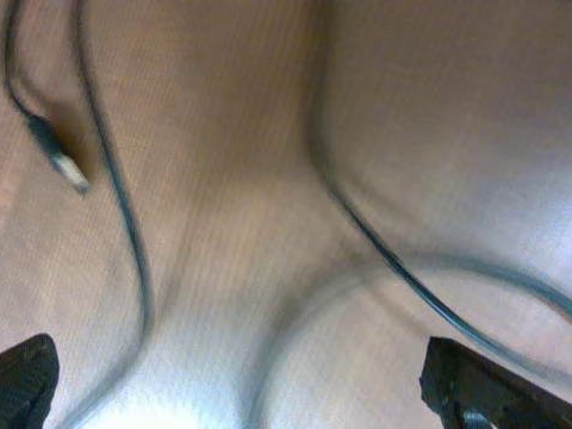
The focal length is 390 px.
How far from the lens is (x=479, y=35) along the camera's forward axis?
0.15 m

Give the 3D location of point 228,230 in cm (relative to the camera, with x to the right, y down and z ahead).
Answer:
(-2.3, 0.6, 15.2)

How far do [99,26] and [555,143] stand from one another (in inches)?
7.16

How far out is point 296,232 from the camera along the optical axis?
0.498 ft

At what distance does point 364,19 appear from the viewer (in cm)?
15.0

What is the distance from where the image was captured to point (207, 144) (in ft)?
0.50

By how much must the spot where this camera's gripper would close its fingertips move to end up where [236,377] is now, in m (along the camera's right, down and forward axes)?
(-0.010, 0.030, 0.059)

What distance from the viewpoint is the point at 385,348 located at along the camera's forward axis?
0.15 meters

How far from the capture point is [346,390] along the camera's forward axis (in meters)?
0.15

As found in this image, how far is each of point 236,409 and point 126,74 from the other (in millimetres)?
143

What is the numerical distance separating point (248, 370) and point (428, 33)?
147 mm

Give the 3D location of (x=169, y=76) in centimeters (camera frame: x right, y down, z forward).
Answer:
(-4.7, -5.5, 15.1)

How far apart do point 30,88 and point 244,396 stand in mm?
155

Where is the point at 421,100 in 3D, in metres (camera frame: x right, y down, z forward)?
(0.050, -0.043, 0.151)

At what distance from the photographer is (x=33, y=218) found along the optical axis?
0.15 m

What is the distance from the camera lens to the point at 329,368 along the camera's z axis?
15.3cm

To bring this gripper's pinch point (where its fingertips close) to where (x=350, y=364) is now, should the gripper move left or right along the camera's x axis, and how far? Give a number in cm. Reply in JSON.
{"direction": "right", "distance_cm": 3.5}

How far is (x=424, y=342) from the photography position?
0.500ft

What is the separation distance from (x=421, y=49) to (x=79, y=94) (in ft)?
0.45

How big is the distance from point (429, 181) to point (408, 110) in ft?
0.09

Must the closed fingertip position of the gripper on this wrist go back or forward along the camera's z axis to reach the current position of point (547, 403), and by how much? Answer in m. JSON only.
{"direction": "back", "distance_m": 0.027}

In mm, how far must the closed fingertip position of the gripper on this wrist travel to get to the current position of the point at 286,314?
59
